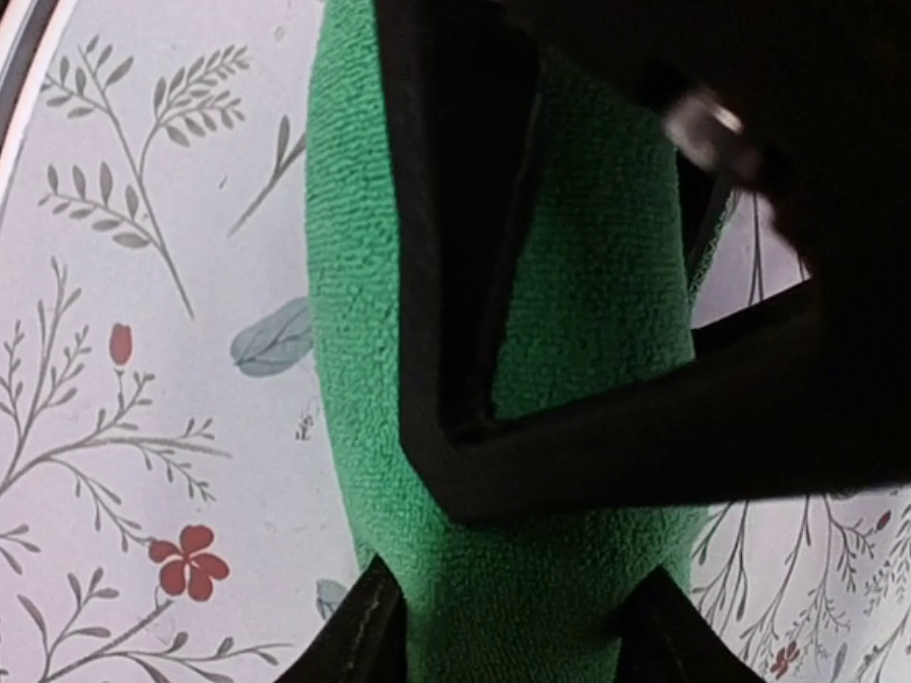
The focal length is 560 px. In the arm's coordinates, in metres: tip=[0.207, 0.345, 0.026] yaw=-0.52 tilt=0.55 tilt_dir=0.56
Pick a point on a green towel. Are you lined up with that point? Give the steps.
Green towel: pixel (508, 608)
Where the gripper would land: (512, 571)
Gap right in the picture ≈ -0.007 m
Gap up in the picture ≈ 0.005 m, after correcting for the viewing angle (in raw pixels, the point is below the landing spot)
Picture right, in the arm's axes = (cos(yaw), sin(yaw)) = (cos(-0.52), sin(-0.52)) = (0.868, -0.497)
Picture up, in the arm's axes = (-sin(yaw), cos(yaw)) = (0.497, 0.868)
Move = gap right · picture right + gap up · picture up = -0.007 · (0.868, -0.497) + 0.005 · (0.497, 0.868) = (-0.004, 0.008) m
Goal = tip + move = (0.207, 0.345) + (-0.004, 0.008) = (0.203, 0.353) m
Length of the move = √((-0.004)² + 0.008²) = 0.009 m
Lined up (within 0.02 m)? 0.009 < 0.02, so yes
